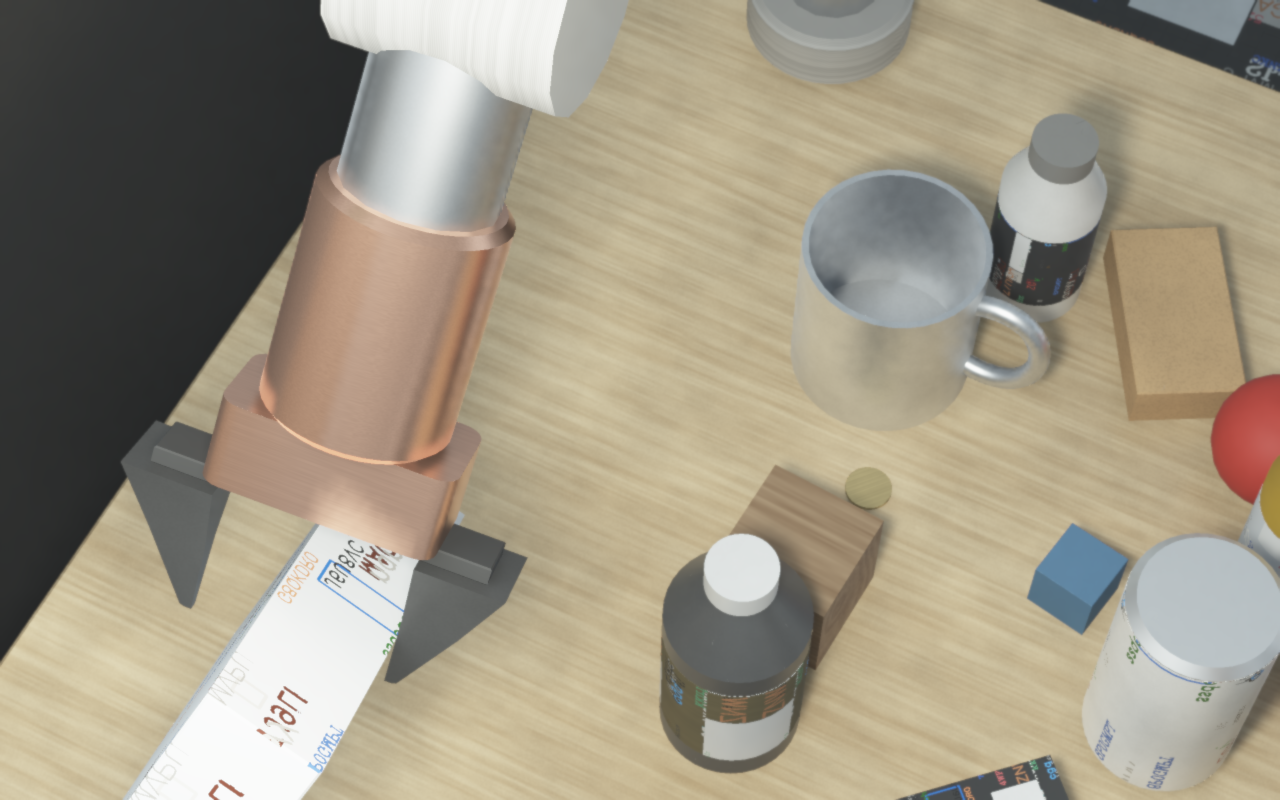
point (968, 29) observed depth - 135 cm
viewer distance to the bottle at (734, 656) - 105 cm
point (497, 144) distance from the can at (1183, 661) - 43 cm
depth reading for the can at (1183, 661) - 103 cm
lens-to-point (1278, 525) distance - 110 cm
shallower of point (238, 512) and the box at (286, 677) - the box at (286, 677)
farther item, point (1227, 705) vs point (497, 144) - point (1227, 705)
